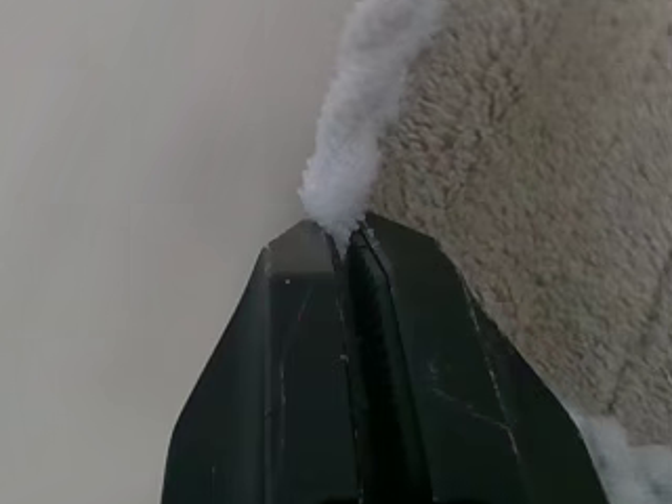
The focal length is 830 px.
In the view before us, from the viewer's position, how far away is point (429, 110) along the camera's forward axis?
9.7 cm

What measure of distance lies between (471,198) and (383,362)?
31 mm

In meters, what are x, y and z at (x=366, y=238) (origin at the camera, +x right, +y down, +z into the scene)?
(0.003, -0.002, 0.085)

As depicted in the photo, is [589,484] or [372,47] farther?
[372,47]

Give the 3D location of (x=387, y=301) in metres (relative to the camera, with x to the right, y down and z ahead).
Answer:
(0.004, 0.004, 0.076)

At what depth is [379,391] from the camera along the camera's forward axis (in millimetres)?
72

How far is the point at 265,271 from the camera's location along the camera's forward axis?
0.08 metres

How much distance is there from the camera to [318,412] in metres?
0.07

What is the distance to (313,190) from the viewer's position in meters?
0.10

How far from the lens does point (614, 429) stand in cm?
8.6

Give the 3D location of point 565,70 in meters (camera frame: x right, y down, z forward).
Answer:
(0.026, -0.021, 0.094)

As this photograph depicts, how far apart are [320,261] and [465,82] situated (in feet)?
0.10

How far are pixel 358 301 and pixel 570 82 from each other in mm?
36

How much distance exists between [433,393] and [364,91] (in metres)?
0.04

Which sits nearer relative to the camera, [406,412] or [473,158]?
[406,412]

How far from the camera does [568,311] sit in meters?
0.09

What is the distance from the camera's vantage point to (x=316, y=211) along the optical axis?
97 mm

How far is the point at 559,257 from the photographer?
0.305ft

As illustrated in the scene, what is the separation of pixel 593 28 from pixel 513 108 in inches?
0.48
